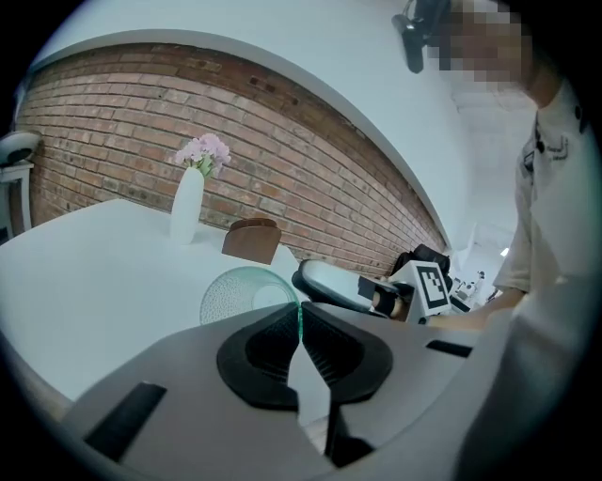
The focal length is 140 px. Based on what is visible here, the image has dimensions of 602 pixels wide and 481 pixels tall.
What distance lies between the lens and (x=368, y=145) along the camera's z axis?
2.128 ft

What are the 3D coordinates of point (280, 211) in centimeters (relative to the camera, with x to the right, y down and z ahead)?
(-8.1, -11.2, 61.9)

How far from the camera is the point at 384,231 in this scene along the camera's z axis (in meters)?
0.939

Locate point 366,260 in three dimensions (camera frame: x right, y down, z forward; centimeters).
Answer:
(49.4, 17.4, 97.3)

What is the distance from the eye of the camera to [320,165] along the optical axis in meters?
0.608

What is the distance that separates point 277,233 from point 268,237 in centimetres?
2.7

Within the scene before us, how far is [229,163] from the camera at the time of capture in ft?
1.562

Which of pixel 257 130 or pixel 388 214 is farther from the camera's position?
pixel 388 214

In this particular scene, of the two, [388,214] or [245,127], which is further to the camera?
[388,214]

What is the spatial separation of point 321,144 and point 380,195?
502 millimetres

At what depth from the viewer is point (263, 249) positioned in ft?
1.375

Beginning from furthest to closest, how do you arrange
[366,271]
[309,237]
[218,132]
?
[366,271]
[309,237]
[218,132]

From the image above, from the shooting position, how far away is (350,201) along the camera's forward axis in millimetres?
734

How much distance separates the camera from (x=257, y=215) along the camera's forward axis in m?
0.586

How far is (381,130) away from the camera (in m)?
0.494

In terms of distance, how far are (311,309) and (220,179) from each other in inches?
22.45

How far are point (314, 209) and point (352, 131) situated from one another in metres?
0.452
